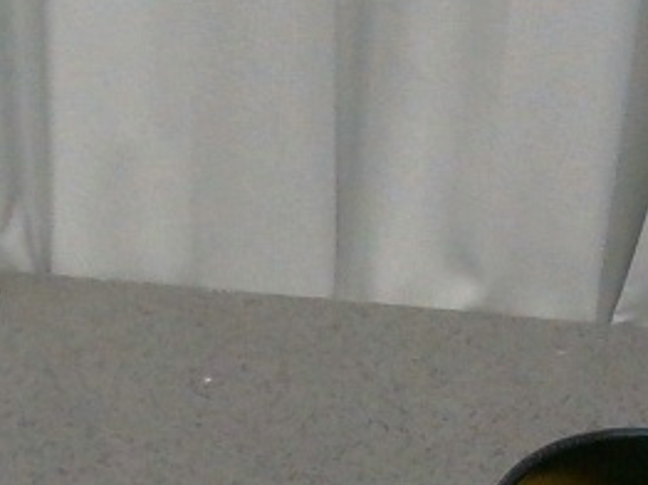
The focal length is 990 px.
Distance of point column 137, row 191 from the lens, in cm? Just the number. 69.4
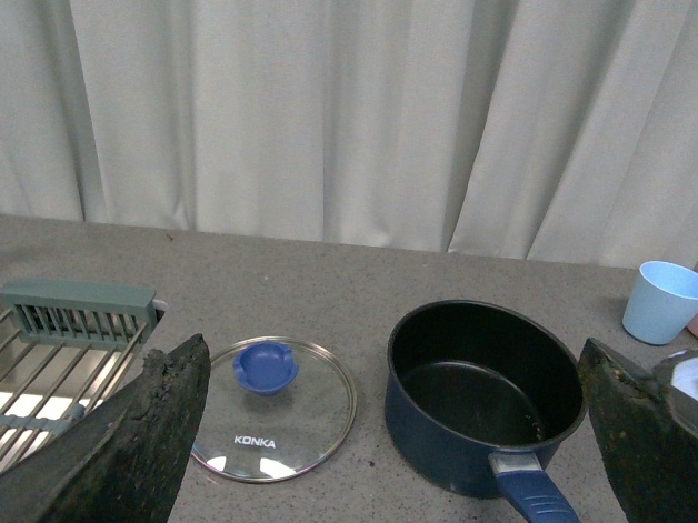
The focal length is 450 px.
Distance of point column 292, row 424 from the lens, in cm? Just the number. 41.7
